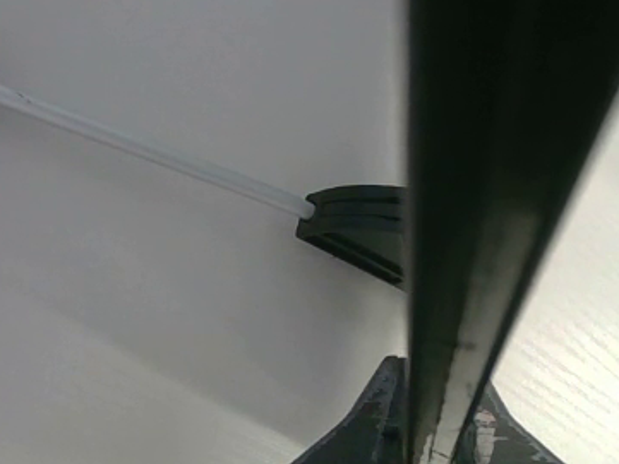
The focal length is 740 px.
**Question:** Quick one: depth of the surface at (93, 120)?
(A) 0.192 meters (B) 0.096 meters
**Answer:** A

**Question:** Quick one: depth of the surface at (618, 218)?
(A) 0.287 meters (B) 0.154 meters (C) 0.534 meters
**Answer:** A

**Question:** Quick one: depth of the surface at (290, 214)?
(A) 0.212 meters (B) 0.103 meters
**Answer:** A

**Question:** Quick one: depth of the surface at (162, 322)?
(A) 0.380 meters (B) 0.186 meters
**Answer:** B

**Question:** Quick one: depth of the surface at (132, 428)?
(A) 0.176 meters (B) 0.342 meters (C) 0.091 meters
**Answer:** A

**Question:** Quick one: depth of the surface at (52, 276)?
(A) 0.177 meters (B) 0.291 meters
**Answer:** A

